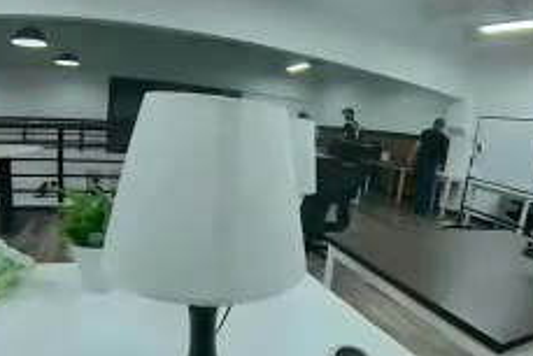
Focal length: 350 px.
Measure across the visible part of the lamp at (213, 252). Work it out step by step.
Actual size ≈ 17.8 cm
Edges: (105, 252), (301, 252)
Size in pixels = 301 - 105 = 196 px
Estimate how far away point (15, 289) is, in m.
0.56
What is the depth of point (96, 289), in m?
0.62
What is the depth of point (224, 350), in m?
0.52
